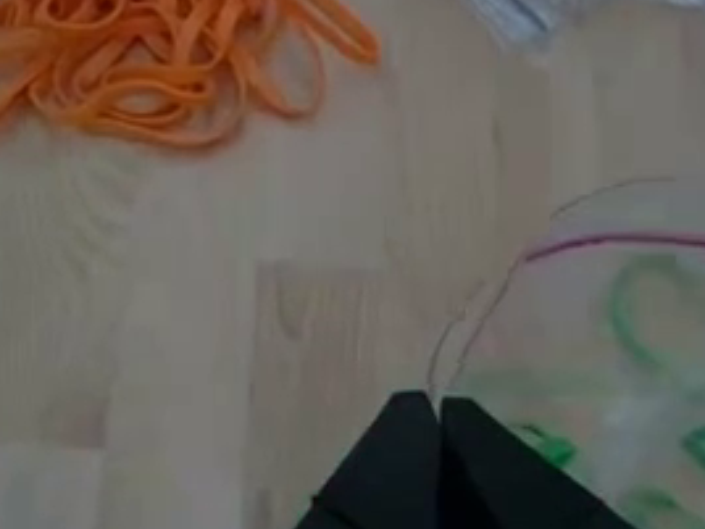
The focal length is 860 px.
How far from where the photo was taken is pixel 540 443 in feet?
0.926

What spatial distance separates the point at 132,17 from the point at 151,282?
3.83 inches

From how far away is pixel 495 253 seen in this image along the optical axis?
0.308 m

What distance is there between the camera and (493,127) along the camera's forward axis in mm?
329

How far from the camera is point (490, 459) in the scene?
0.083 m

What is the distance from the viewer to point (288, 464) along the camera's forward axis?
265 millimetres

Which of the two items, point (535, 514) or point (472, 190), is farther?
point (472, 190)

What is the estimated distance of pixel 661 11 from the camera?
1.208 ft

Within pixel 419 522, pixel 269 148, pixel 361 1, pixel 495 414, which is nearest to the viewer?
pixel 419 522

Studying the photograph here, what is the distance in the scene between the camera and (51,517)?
24.6 centimetres

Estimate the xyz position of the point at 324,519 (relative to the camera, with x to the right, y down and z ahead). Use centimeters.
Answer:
(-0.2, 2.1, 7.1)

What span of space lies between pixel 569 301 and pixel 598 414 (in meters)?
0.041

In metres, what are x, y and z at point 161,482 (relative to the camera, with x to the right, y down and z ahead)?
(-0.057, 0.066, 0.255)

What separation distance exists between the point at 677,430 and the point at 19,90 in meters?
0.253

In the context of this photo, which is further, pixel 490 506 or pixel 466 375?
pixel 466 375

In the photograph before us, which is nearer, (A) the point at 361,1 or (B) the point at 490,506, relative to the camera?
(B) the point at 490,506

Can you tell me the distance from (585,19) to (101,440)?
0.827 ft

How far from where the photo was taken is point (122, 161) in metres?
0.295

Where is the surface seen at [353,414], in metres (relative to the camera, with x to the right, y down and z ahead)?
(0.000, 0.048, 0.275)

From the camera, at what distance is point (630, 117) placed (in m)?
0.343

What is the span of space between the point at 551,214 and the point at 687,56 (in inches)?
4.11

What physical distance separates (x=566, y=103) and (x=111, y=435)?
21.1 cm

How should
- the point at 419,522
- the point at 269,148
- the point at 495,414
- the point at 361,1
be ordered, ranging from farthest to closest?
the point at 361,1
the point at 269,148
the point at 495,414
the point at 419,522
